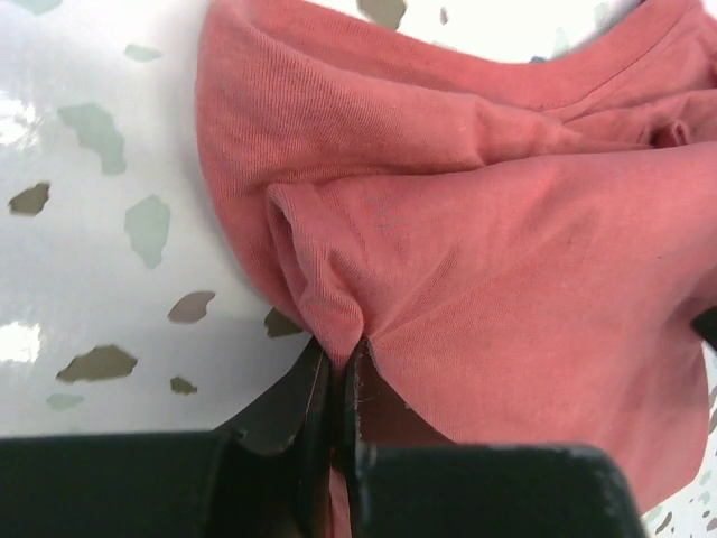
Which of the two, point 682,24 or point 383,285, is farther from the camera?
point 682,24

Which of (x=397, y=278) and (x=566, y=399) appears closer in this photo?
(x=397, y=278)

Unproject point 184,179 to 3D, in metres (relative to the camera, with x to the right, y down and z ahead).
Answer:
(-0.051, -0.026, 0.123)

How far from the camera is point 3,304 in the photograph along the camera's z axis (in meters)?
0.110

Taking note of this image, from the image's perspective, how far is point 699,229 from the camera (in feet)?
0.583

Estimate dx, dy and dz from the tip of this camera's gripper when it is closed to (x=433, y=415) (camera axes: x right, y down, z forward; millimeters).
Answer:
(34, 29, 16)

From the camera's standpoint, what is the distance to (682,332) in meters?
0.213

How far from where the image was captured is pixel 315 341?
0.447 feet

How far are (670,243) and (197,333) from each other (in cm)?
18.2

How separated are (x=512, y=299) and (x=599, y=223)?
41 millimetres

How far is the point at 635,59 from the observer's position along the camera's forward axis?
0.181m

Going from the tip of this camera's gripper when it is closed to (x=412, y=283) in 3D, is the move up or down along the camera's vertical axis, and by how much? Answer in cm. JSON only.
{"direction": "up", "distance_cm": 2.1}

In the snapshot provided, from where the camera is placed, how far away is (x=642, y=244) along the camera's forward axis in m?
0.169

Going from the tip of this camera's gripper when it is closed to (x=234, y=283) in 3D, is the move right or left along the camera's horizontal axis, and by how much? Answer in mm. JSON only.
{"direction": "left", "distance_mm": 32}

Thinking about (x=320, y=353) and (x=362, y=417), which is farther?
(x=320, y=353)

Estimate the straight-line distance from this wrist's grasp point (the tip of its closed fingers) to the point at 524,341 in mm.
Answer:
75

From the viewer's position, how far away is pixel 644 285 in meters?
0.184

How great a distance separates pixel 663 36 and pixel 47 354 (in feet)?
0.836

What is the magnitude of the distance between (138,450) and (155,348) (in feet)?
0.352

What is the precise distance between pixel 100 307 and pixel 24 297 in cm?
1.7

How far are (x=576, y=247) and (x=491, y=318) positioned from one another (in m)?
0.041

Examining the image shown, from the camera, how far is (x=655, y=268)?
18.0 cm

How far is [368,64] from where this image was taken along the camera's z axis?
13.7 cm

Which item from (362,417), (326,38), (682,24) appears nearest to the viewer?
(362,417)

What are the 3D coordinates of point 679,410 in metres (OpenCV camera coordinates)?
(0.169, 0.074, 0.232)

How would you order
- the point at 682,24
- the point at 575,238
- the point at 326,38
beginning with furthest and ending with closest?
the point at 682,24 → the point at 575,238 → the point at 326,38

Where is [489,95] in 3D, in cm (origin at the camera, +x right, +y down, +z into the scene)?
(4.5, -6.4, 15.8)
